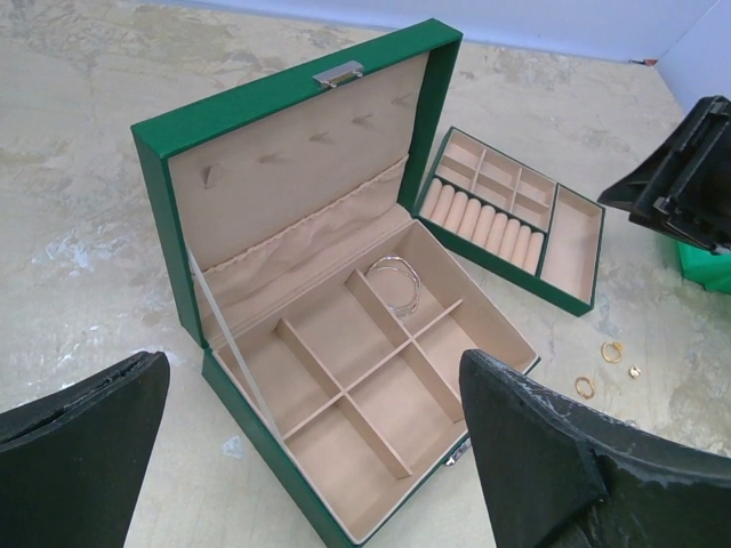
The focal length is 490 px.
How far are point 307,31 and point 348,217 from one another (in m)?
0.360

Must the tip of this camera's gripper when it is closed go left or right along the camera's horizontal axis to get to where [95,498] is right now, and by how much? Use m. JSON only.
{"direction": "left", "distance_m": 0.040}

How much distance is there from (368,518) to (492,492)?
0.871 ft

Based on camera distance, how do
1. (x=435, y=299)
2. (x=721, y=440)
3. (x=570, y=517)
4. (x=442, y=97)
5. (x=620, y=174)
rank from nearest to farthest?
1. (x=570, y=517)
2. (x=442, y=97)
3. (x=435, y=299)
4. (x=721, y=440)
5. (x=620, y=174)

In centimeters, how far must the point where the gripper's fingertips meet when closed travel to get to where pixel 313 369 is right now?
26.7

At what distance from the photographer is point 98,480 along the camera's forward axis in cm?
10.0

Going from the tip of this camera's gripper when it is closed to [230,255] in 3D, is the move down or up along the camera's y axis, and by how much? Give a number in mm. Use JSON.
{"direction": "up", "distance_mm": 39}

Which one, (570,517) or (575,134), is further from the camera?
(575,134)

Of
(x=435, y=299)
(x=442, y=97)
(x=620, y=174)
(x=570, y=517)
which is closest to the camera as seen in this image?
(x=570, y=517)

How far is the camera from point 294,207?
0.347 m

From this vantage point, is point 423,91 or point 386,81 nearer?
point 386,81

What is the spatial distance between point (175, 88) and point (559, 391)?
0.510 m

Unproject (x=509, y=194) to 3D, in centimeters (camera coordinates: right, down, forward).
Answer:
(17.0, -9.4, 59.0)

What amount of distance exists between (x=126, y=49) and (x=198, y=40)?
83mm

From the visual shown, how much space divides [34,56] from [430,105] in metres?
0.413

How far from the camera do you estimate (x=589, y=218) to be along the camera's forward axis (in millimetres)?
622

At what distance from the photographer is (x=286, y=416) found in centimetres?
39.2

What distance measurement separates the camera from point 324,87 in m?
0.267

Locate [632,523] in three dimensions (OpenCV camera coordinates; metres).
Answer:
(0.035, 0.033, 0.065)

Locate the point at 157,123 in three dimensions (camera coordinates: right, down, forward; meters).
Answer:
(-0.100, -0.072, 0.229)

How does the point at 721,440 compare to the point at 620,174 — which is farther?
the point at 620,174

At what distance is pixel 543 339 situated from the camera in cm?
52.0

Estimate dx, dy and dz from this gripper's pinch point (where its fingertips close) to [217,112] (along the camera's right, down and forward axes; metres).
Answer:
(-0.058, -0.107, 0.094)

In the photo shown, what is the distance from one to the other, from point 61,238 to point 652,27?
36.58 inches

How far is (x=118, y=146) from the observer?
0.465 m

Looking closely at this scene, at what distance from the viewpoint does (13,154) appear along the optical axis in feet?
1.397

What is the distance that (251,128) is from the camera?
0.892 ft
